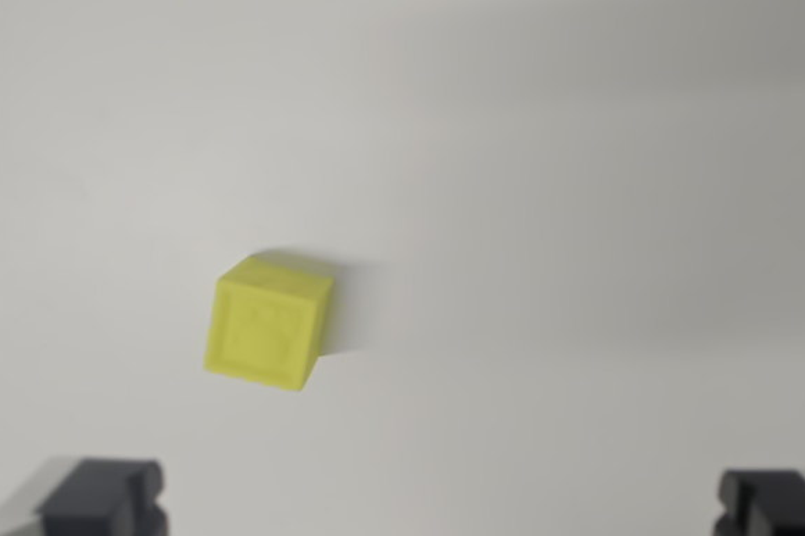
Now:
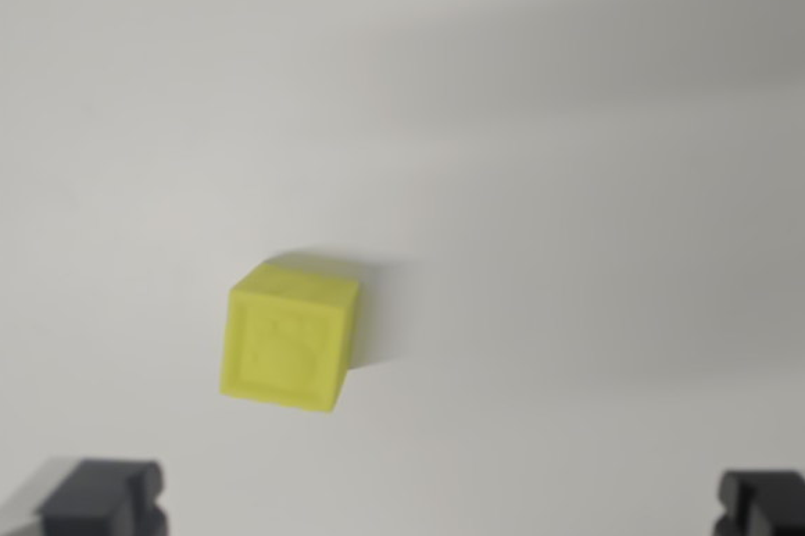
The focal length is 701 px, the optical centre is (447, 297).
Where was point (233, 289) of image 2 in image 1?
[220, 279]
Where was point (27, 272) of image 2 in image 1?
[37, 253]
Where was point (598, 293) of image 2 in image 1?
[542, 301]
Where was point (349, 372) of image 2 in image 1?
[319, 358]
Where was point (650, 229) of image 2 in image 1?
[588, 248]
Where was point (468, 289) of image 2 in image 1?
[428, 291]
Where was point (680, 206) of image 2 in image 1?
[615, 229]
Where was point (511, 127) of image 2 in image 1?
[472, 152]
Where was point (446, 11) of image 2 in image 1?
[419, 50]
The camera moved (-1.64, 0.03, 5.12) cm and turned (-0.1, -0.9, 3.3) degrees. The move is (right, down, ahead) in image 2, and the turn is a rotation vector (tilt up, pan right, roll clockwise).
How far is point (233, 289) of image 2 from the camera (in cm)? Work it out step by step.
In image 1: (220, 279)
Lens distortion: small
With the camera's turn undone = (220, 279) rotated by (0.1, 0.9, -3.3) degrees = (231, 291)
Disparity in x = 231 - 233 = -2 px, too small to triangulate
Depth ≈ 32.9 cm
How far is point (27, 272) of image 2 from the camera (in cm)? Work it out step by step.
In image 1: (37, 253)
Lens distortion: small
With the camera's turn undone = (37, 253) rotated by (0.1, 0.9, -3.3) degrees = (50, 275)
Disparity in x = 50 - 27 = 23 px
Pixels from centre = 50 - 447 = -397 px
Depth = (focal length * move right - pixels from centre * move ahead) / disparity = (701 * (-1.64) - (-397) * 5.12) / 23 = (-1149.64 - (-2032.64)) / 23 = 883 / 23 = 38.4 cm
